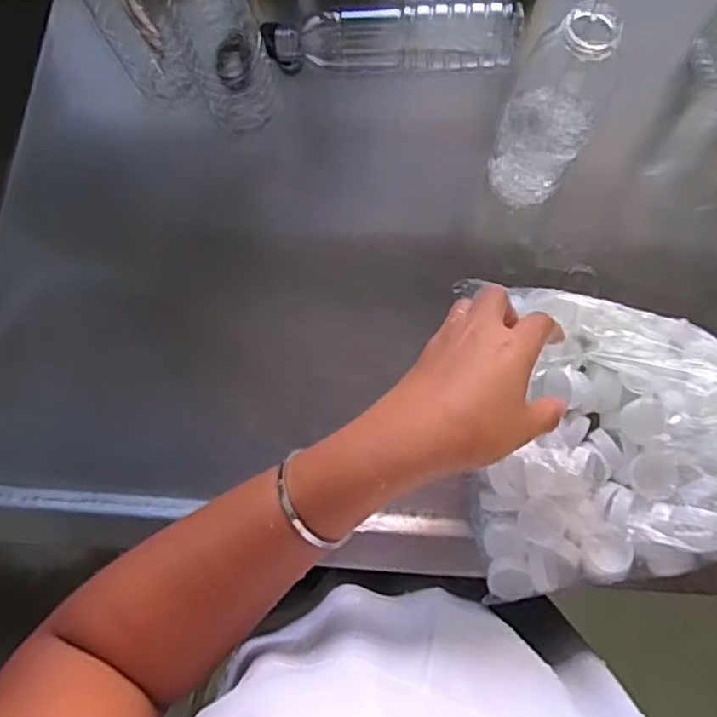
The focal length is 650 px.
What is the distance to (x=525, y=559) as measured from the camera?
461 millimetres

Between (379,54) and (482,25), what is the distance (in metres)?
0.09

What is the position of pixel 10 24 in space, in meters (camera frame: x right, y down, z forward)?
(-0.503, -0.485, 0.903)

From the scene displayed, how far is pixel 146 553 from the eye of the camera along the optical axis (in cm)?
35.2

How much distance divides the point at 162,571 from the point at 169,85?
1.353 feet

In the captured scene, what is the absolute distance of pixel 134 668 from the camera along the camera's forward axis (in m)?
0.33

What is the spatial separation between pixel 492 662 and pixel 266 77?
484 millimetres

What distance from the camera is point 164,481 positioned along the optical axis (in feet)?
1.75

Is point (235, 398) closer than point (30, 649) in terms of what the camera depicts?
No

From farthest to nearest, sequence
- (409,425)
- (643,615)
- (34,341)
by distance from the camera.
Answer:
(643,615), (34,341), (409,425)

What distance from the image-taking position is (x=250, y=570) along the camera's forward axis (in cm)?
34.4

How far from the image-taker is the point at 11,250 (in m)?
0.54

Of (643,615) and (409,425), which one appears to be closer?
(409,425)

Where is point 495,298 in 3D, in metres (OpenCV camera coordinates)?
(0.086, -0.039, 0.405)

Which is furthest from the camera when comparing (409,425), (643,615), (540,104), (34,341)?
(643,615)

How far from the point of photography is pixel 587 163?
0.63 m

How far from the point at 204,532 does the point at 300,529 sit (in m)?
0.05

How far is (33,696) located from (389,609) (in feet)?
0.67

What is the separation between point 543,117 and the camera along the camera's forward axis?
1.490ft

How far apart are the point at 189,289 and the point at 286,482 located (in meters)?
0.27

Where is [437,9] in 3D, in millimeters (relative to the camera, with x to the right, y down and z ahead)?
(65, -285, 501)

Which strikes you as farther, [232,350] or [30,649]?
[232,350]

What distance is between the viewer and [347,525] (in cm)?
35.0
